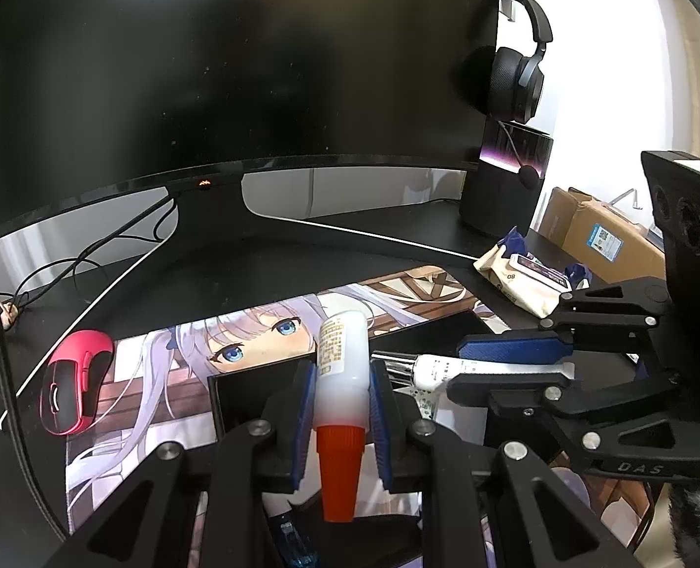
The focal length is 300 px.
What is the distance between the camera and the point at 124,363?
213mm

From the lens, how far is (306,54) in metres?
0.18

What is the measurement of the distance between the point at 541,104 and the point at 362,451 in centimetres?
59.7

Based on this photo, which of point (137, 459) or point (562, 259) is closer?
point (137, 459)

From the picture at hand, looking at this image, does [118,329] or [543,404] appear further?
[118,329]

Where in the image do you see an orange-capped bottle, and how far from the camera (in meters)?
(341, 383), 0.106 meters

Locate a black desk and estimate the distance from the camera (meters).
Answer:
(255, 269), 0.344 meters

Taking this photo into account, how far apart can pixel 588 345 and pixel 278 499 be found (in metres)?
0.18

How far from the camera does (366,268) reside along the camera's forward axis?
0.36 metres

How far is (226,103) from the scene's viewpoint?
179mm

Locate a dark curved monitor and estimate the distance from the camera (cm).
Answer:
[226, 63], 16.0 cm

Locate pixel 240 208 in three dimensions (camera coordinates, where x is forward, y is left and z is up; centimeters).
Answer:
(37.9, 14.6, 10.2)

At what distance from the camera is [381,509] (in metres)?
0.12

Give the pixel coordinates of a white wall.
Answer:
[606, 86]

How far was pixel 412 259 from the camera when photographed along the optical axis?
38.8cm

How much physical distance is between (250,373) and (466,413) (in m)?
0.14

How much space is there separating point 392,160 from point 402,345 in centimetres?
18.2

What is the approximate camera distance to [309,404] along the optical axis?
0.315 feet

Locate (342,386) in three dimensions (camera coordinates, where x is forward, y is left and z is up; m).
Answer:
(0.106, 0.003, -0.037)

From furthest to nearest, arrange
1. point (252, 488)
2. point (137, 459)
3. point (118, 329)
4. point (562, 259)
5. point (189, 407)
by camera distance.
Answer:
point (562, 259) > point (118, 329) > point (189, 407) > point (137, 459) > point (252, 488)

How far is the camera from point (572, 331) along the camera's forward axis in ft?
0.40
